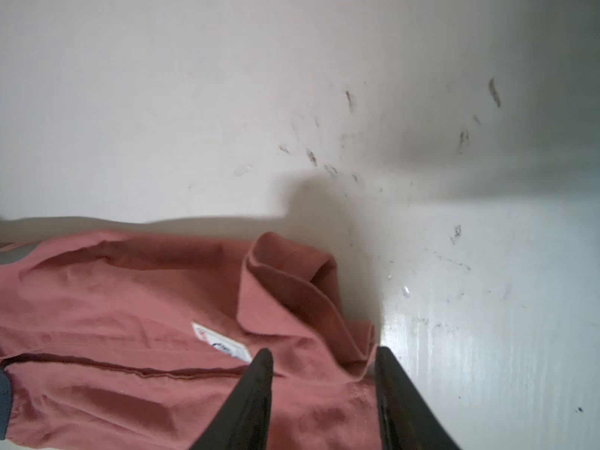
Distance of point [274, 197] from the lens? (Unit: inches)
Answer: 6.5 inches or so.
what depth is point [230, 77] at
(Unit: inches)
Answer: The depth is 6.2 inches.
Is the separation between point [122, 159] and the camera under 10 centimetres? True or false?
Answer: false
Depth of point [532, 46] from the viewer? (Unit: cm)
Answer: Estimated at 10.1 centimetres.
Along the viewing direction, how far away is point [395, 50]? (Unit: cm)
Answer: Around 12.2 centimetres.
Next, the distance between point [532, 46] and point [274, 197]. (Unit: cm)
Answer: 14.7 centimetres
